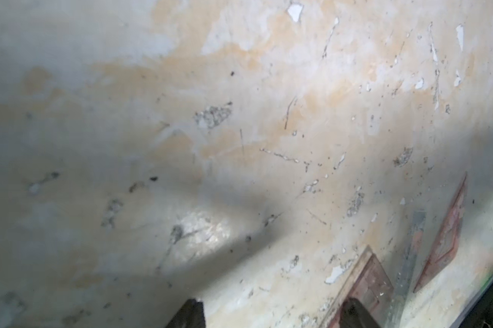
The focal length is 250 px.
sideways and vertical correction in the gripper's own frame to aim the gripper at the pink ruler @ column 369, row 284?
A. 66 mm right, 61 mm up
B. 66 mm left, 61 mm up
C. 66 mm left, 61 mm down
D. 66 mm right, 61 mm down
D
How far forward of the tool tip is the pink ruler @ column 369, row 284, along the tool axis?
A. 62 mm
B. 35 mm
A
